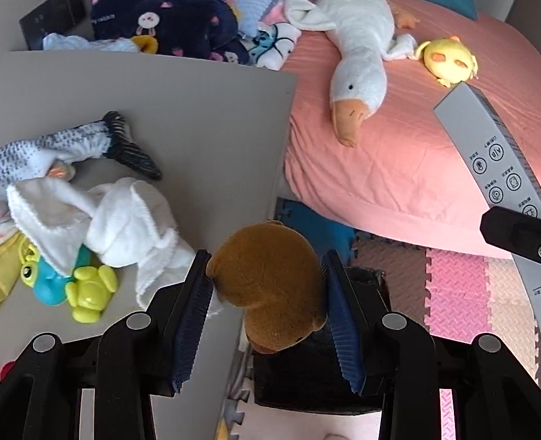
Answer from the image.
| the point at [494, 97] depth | 899 millimetres. |
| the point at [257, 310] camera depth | 102 millimetres. |
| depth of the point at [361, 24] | 789 millimetres. |
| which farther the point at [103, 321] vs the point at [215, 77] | The point at [215, 77]. |
